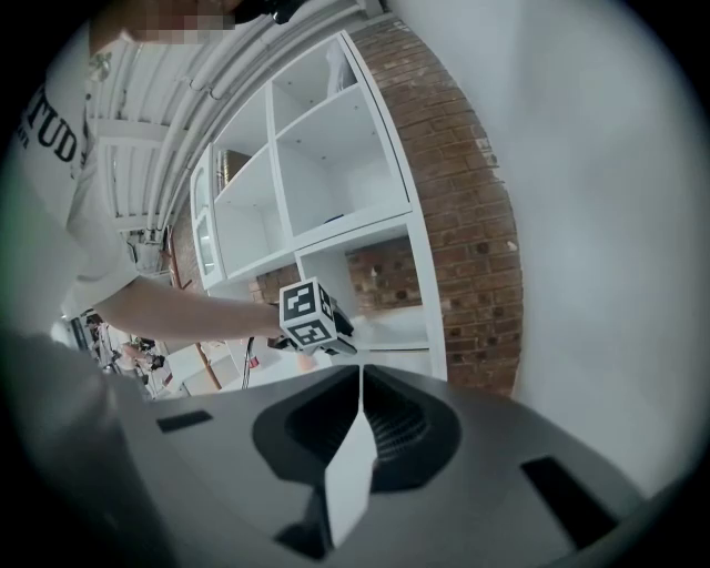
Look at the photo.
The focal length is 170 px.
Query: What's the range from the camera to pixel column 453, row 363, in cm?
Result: 60.1
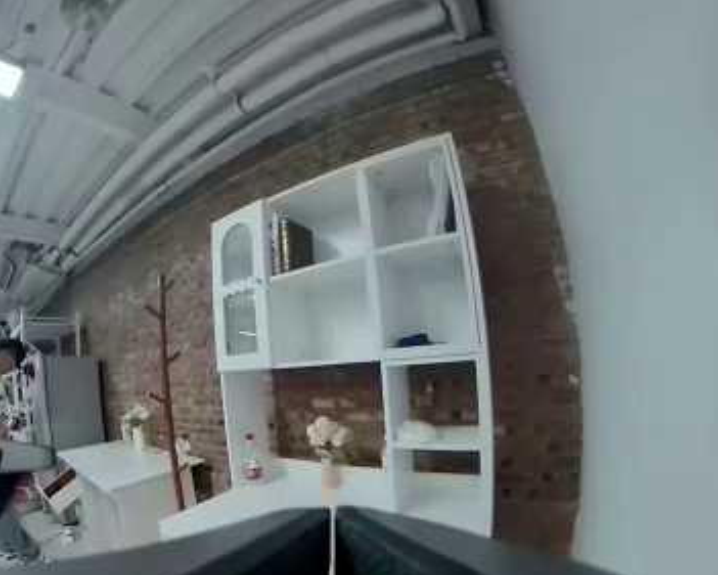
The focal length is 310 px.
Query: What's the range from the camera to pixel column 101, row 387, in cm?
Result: 233.5
